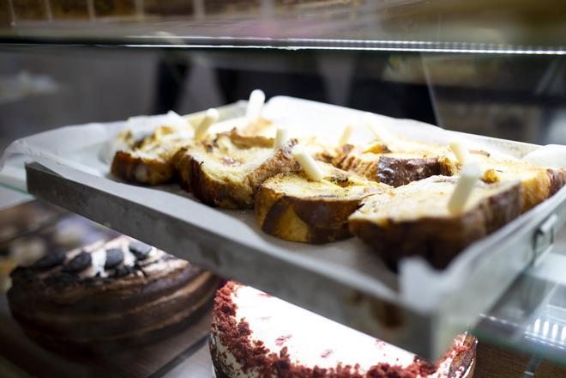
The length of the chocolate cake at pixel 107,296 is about twenty-two centimetres.
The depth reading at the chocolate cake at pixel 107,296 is eighty-two centimetres.
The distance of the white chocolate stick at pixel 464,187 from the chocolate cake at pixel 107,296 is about forty-five centimetres.
